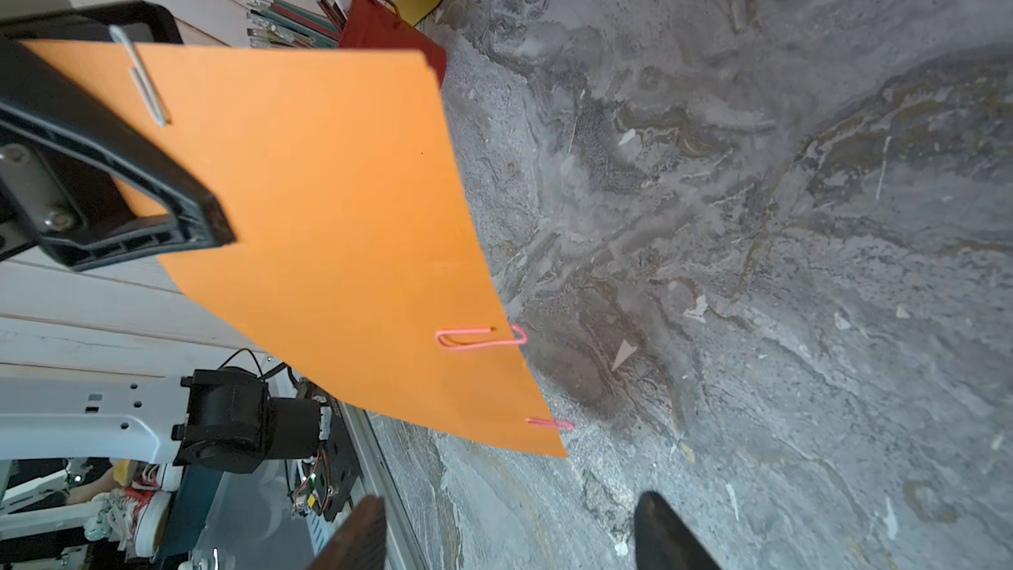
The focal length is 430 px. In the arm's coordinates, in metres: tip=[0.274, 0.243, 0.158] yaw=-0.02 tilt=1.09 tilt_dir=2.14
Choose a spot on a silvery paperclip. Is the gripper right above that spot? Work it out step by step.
Silvery paperclip: at (143, 78)
Where the gripper would land: (764, 486)
Gap right in the image ~ -0.038 m
Gap up in the image ~ 0.086 m
Image right, in the arm's axes = (cos(yaw), sin(yaw)) = (cos(-0.02), sin(-0.02)) = (1.000, -0.020)
Image up, in the arm's axes = (-sin(yaw), cos(yaw)) = (0.020, 1.000)
Move = gap right * image right + gap up * image up = -0.038 * (1.000, -0.020) + 0.086 * (0.020, 1.000) = (-0.036, 0.087) m
Target = tip + move = (0.274, 0.243) + (-0.036, 0.087) = (0.238, 0.330) m
Length of the move = sqrt((-0.036)**2 + 0.087**2) = 0.094 m
Lined up (within 0.02 m)? 0.094 >= 0.02, so no
